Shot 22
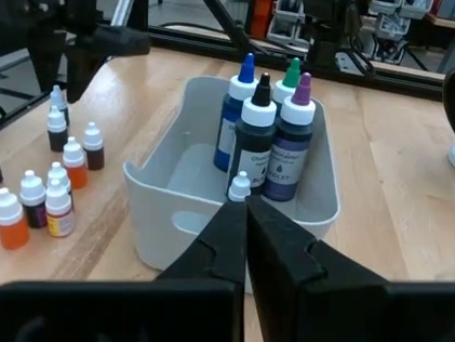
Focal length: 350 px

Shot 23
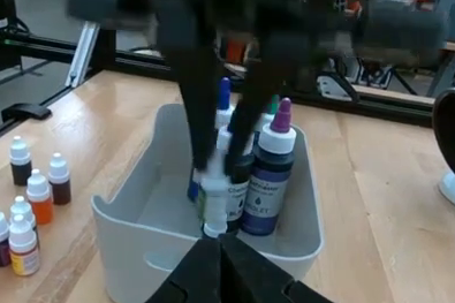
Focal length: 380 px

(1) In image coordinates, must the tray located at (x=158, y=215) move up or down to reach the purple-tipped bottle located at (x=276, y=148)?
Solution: up
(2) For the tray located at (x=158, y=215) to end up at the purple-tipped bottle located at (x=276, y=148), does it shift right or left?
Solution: right
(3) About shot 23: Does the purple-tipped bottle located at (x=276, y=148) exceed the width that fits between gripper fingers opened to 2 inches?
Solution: no
